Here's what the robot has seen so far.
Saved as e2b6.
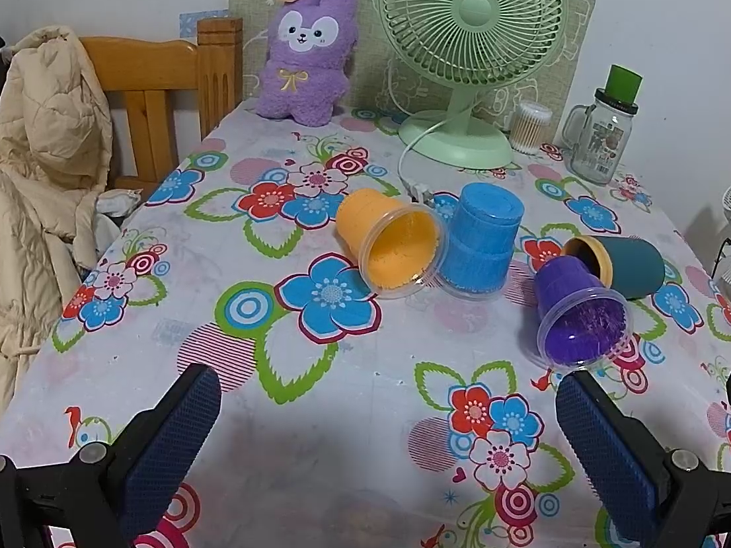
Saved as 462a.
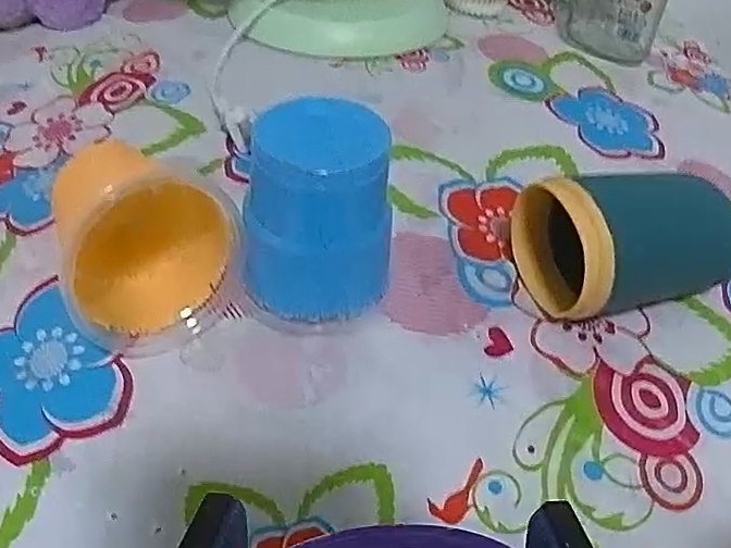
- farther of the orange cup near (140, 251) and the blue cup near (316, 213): the orange cup
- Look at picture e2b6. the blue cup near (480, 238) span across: 59 mm
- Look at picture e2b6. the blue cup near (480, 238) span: 95 mm
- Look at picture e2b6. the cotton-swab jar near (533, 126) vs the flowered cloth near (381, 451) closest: the flowered cloth
